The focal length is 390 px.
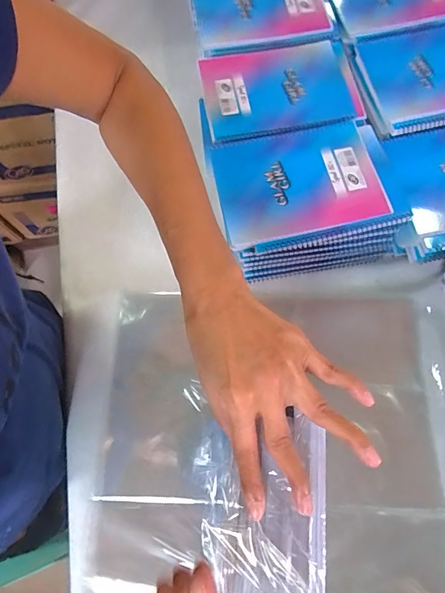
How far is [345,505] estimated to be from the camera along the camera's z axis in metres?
0.451

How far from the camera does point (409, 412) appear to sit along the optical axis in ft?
1.571

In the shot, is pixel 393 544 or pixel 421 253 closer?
pixel 393 544

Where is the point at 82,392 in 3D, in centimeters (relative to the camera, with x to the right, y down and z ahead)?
(-17.6, 12.1, 49.1)

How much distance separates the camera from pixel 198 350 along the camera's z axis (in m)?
0.279

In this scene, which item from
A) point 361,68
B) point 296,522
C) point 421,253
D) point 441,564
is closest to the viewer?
point 296,522

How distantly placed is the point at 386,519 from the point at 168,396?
28.6cm

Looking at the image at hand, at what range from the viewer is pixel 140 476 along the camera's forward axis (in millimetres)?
464

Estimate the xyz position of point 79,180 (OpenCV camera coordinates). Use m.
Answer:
(-0.222, -0.180, 0.606)

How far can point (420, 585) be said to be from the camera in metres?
0.414

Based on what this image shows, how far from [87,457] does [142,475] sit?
0.232ft

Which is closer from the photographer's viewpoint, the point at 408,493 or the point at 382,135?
the point at 408,493

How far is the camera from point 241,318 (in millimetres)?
280

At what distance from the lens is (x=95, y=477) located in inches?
18.15

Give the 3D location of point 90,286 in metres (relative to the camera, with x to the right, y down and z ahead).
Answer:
(-0.185, -0.015, 0.545)

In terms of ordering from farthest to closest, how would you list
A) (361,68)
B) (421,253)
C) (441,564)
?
(361,68)
(421,253)
(441,564)

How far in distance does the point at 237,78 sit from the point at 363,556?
625 millimetres

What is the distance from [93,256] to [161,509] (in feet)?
1.126

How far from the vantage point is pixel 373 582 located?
0.418 metres

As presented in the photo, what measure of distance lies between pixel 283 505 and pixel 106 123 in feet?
1.112

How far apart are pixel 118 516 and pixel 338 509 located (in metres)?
0.252

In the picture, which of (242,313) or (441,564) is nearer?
(242,313)

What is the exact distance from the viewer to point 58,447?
1.509 feet
